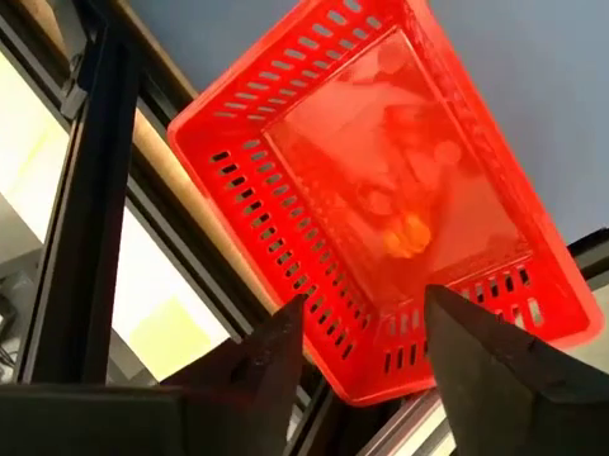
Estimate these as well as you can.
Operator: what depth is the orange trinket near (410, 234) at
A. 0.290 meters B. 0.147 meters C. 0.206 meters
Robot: C
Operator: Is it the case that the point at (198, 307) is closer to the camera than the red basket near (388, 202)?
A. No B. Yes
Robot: A
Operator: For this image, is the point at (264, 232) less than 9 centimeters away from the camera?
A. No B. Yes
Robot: A
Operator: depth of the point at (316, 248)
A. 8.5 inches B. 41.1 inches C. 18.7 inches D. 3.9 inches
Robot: A
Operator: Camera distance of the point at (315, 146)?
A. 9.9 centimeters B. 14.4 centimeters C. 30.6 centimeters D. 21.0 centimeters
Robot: D
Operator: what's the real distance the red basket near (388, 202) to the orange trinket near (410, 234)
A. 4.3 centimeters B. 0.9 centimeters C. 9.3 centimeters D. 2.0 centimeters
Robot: D
